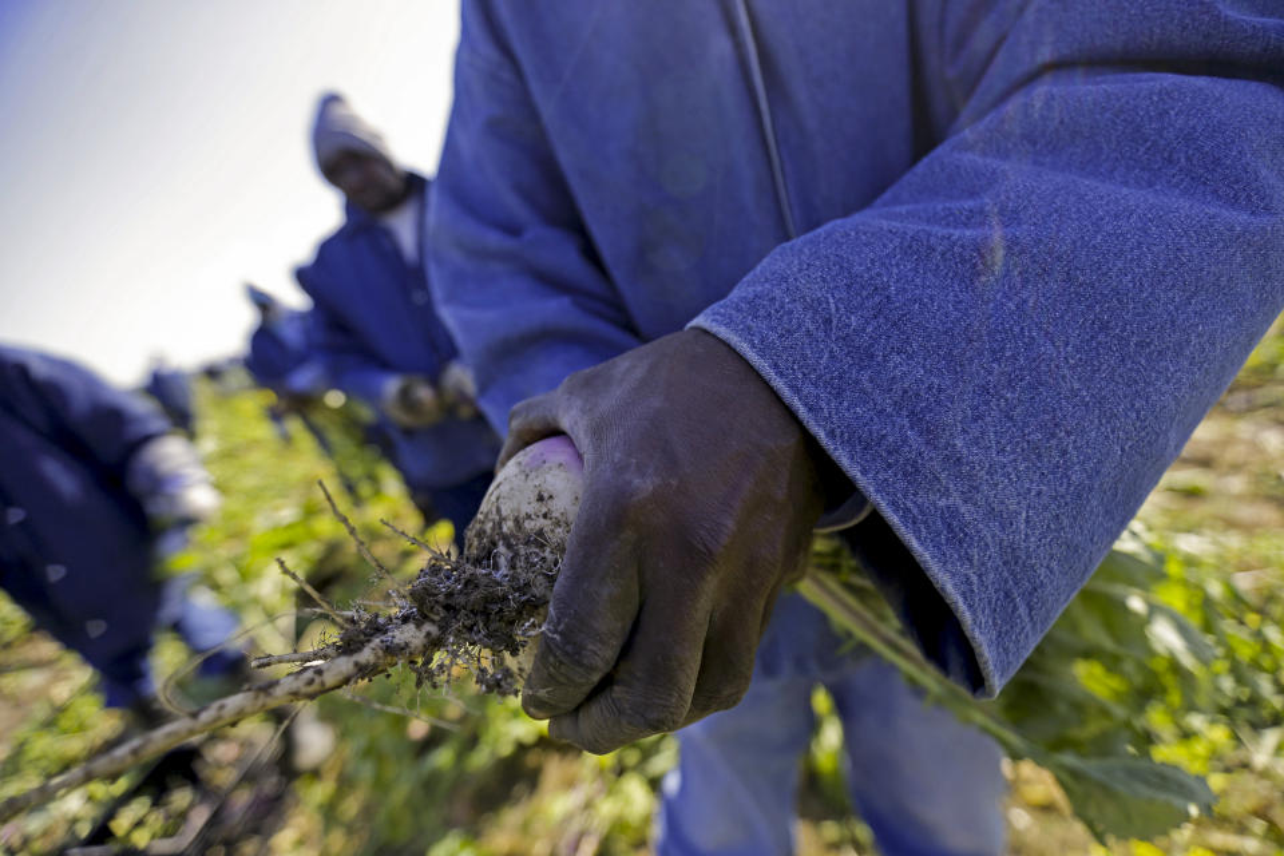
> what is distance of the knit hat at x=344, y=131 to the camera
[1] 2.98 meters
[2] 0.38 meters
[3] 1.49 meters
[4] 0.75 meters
3
